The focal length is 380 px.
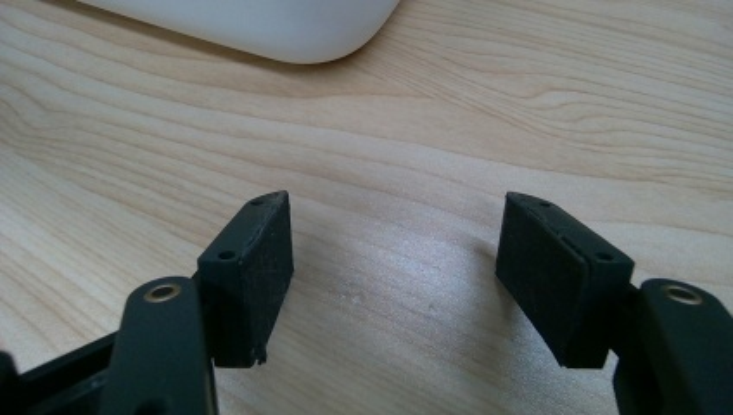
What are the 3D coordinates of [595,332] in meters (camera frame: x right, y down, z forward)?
(0.038, 0.021, 0.062)

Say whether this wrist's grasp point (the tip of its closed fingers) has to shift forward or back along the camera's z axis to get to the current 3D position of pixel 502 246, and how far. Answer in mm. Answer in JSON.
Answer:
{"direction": "back", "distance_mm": 19}

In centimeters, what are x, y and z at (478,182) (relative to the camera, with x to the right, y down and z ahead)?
(3.6, -0.8, 12.0)

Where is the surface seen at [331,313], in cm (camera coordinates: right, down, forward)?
(-0.9, 2.8, 10.0)

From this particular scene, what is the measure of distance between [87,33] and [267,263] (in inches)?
6.08

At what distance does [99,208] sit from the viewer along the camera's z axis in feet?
0.379

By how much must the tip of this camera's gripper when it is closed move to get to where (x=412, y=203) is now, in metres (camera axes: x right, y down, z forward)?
(0.006, -0.008, 0.004)

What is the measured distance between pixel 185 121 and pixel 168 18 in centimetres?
4.0

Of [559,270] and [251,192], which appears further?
[251,192]

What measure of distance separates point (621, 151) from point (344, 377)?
0.379ft

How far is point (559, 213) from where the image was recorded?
0.255ft

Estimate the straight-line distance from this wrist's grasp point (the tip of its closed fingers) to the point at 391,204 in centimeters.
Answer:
0.8

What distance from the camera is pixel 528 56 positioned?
14.9cm

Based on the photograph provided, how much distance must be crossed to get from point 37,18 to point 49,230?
0.364ft

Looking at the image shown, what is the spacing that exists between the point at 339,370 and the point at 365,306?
0.017 meters

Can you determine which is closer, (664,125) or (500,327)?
(500,327)

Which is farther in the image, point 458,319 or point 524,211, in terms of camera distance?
point 458,319

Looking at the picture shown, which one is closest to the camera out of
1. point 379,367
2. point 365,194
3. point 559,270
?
point 559,270

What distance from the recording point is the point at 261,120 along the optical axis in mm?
133

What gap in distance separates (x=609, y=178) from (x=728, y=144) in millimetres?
48

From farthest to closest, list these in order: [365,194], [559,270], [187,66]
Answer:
[187,66] → [365,194] → [559,270]

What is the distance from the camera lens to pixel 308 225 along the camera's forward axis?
11.3 cm

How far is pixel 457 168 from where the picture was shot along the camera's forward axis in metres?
0.123

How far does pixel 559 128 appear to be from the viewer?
0.131 m

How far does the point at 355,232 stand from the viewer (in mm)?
112

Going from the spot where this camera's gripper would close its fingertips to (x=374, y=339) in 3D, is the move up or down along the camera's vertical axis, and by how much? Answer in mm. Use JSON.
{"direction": "down", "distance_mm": 28}

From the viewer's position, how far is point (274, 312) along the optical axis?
3.04 inches
